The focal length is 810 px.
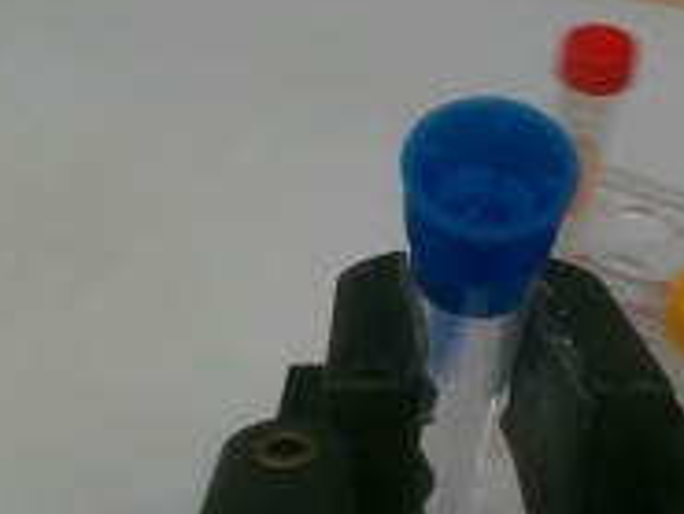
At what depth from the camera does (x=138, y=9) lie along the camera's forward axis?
47.1 cm

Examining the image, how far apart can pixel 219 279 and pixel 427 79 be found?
0.17m

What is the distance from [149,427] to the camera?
28.2 cm

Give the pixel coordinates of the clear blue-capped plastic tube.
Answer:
(482, 208)

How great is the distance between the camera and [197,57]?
0.44 meters

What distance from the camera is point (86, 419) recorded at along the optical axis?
0.934ft

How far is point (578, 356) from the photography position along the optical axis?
79mm

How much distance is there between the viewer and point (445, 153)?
76 mm

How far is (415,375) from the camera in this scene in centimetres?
8.1

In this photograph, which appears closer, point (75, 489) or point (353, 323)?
point (353, 323)

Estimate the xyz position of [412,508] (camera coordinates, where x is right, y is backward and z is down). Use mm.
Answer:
(7, -79, 25)

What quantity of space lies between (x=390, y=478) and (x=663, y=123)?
0.36 metres

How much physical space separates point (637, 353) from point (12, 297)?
0.29 metres

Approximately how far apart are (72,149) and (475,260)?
34.6cm

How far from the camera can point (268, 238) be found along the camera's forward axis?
1.125 ft

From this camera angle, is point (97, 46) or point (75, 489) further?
point (97, 46)

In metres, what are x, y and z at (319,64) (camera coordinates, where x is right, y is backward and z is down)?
(-0.011, -0.429, -0.101)

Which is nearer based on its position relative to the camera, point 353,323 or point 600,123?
point 353,323
